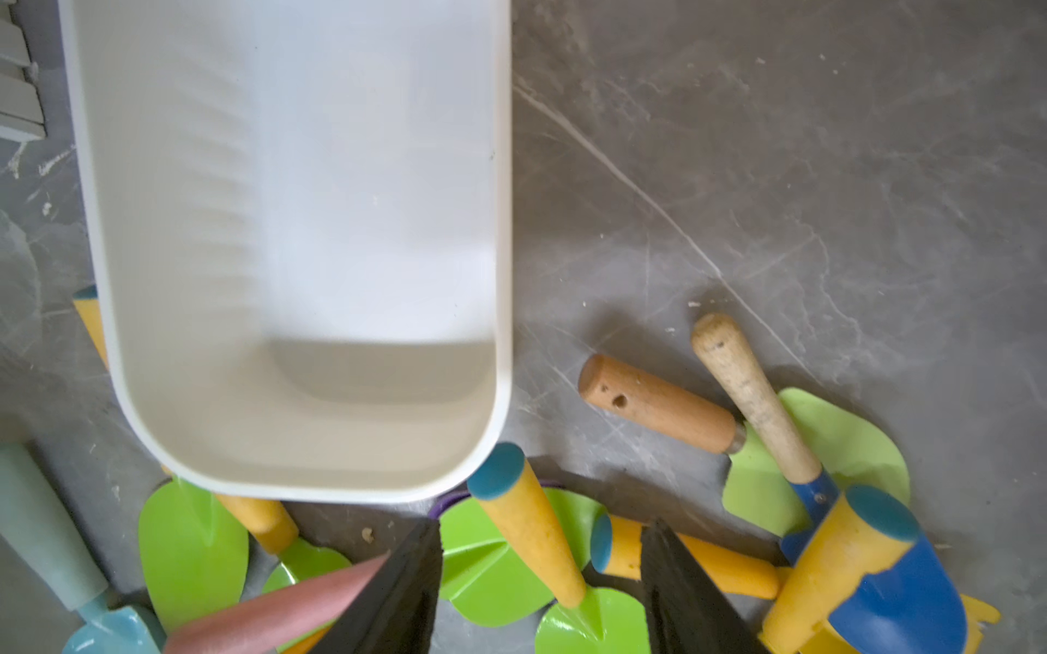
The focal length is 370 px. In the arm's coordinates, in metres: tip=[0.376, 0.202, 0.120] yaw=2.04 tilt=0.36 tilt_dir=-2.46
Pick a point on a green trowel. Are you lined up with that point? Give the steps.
Green trowel: at (513, 498)
Where the gripper would land: (547, 401)
Offset right in the picture ≈ -0.011 m
Offset up in the picture ≈ -0.019 m
Picture right, in the arm's axes = (cos(yaw), sin(yaw)) = (cos(2.04), sin(2.04)) = (-0.452, 0.892)
Picture up, in the arm's axes = (-sin(yaw), cos(yaw)) = (-0.892, -0.452)
Move = offset right · picture right + offset up · picture up = -0.011 · (-0.452, 0.892) + (-0.019) · (-0.892, -0.452) = (0.022, -0.001) m
New position = tip + move = (0.376, 0.202) + (0.022, -0.001) = (0.398, 0.201) m
Distance to move = √(0.022² + (-0.001)²) = 0.022 m
Lined up (within 0.02 m)? 0.022 ≥ 0.02, so no
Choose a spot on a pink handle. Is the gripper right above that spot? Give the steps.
Pink handle: at (283, 611)
Where the gripper would land: (547, 401)
Offset right in the picture ≈ -0.118 m
Offset up in the picture ≈ -0.079 m
Picture right, in the arm's axes = (cos(yaw), sin(yaw)) = (cos(2.04), sin(2.04)) = (-0.452, 0.892)
Picture up, in the arm's axes = (-sin(yaw), cos(yaw)) = (-0.892, -0.452)
Move = offset right · picture right + offset up · picture up = -0.118 · (-0.452, 0.892) + (-0.079) · (-0.892, -0.452) = (0.124, -0.070) m
New position = tip + move = (0.376, 0.202) + (0.124, -0.070) = (0.500, 0.132) m
Distance to move = √(0.124² + (-0.070)²) = 0.142 m
Lined up (within 0.02 m)? 0.142 ≥ 0.02, so no
